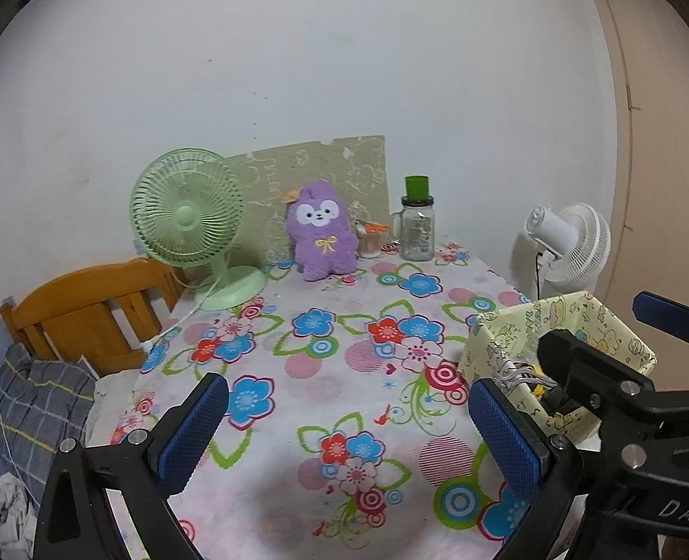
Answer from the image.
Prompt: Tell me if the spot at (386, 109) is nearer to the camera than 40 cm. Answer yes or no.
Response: No

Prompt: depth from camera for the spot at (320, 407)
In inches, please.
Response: It's about 12.8 in away.

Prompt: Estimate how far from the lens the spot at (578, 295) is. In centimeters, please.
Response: It's about 29.3 cm away.

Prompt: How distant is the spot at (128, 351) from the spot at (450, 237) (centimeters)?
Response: Best guess: 104.9 cm.

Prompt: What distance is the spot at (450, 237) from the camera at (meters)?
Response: 0.757 m.

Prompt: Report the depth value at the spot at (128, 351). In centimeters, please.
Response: Close to 72.6 cm.

